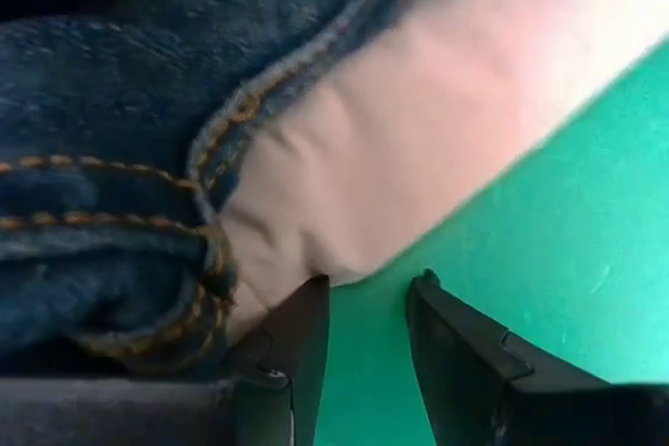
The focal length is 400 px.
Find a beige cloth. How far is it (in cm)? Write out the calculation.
Pixel: (409, 128)
Edges: (372, 44), (483, 186)
Size in the image = sqrt((483 - 372)**2 + (186 - 44)**2) = 180 px
Physical size ~ 4.9 cm
Depth = focal length * physical size / size in the image = 400 * 4.9 / 180 = 10.9 cm
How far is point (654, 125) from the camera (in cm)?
11.6
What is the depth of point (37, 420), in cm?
3.6
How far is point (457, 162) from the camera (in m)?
0.109
